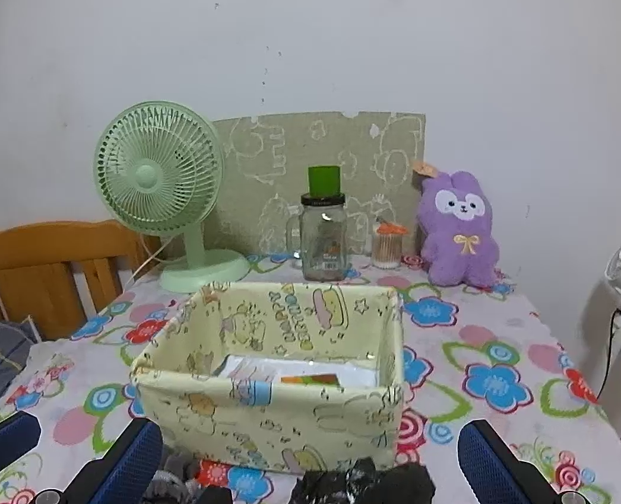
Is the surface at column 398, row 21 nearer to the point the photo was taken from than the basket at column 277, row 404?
No.
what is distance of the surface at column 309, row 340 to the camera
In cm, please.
36.2
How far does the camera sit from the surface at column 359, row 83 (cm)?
62.8
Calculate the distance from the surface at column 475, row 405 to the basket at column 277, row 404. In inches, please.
8.3
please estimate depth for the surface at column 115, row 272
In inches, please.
31.4
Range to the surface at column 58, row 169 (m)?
0.737
